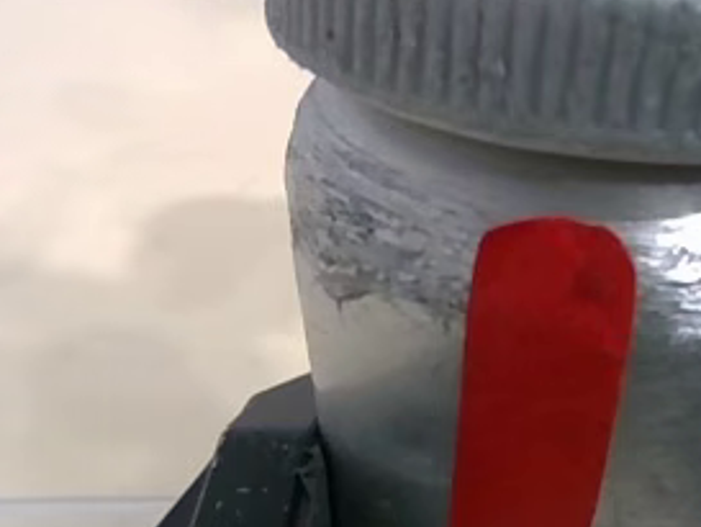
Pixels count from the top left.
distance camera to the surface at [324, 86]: 7 cm
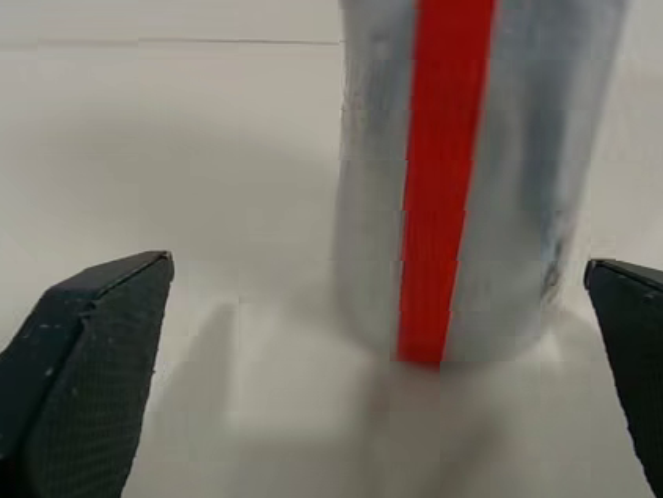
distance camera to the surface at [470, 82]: 9 cm
